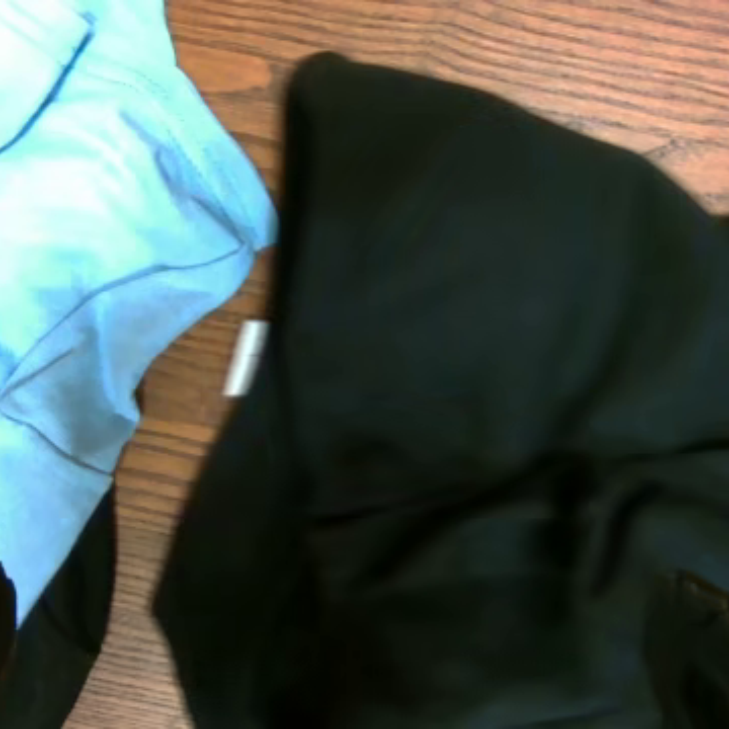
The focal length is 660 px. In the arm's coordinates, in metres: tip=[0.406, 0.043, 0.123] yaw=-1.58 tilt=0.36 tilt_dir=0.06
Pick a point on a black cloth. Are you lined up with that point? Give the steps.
Black cloth: pixel (602, 387)
Spot straight below the gripper: (339, 431)
Offset right in the picture ≈ 0.087 m
Offset up in the picture ≈ 0.017 m
Picture right, in the arm's axes = (cos(yaw), sin(yaw)) = (cos(-1.58), sin(-1.58)) = (-0.009, -1.000)
Picture up, in the arm's axes = (-sin(yaw), cos(yaw)) = (1.000, -0.009)
Move = offset right · picture right + offset up · picture up = 0.087 · (-0.009, -1.000) + 0.017 · (1.000, -0.009) = (0.016, -0.087) m
New position = tip + move = (0.406, 0.043) + (0.016, -0.087) = (0.422, -0.044) m
Length of the move = √(0.016² + (-0.087)²) = 0.088 m
Lined up (within 0.02 m)? 0.088 ≥ 0.02, so no
